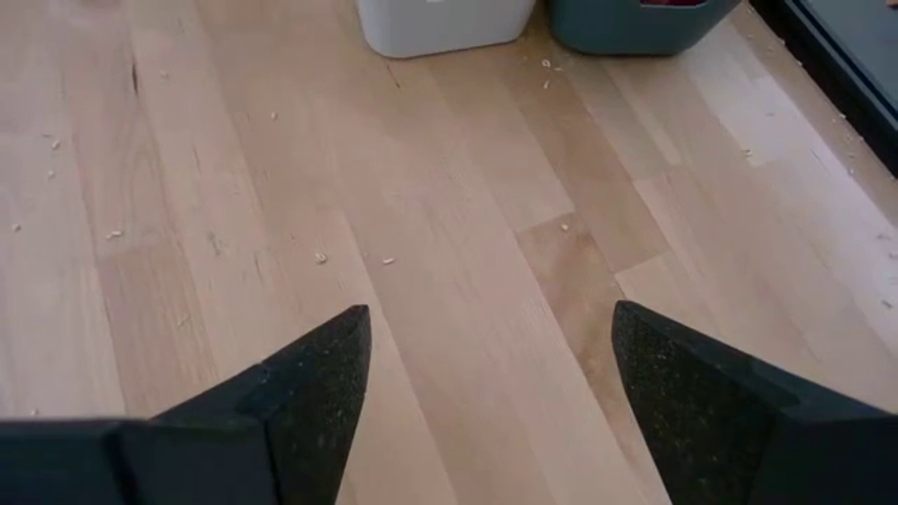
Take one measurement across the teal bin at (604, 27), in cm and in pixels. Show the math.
Real span ≈ 11.5 cm
Edges: (552, 27), (712, 27)
Span in pixels = 712 - 552 = 160 px
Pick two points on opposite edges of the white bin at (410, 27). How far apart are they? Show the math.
Real span ≈ 11.7 cm
Edges: (362, 28), (522, 28)
Span in pixels = 522 - 362 = 160 px
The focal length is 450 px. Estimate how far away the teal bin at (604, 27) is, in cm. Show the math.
Distance from the camera = focal length × real span / span in pixels = 450 × 11.5 / 160 = 32.3 cm
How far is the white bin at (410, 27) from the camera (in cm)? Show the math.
Distance from the camera = focal length × real span / span in pixels = 450 × 11.7 / 160 = 32.9 cm
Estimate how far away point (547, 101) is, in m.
0.34
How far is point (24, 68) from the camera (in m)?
0.29
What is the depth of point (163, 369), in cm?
24.1
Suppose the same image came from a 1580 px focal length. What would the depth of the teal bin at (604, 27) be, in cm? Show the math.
Distance from the camera = focal length × real span / span in pixels = 1580 × 11.5 / 160 = 113.6 cm
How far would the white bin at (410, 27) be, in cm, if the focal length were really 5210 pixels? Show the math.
Distance from the camera = focal length × real span / span in pixels = 5210 × 11.7 / 160 = 381.0 cm
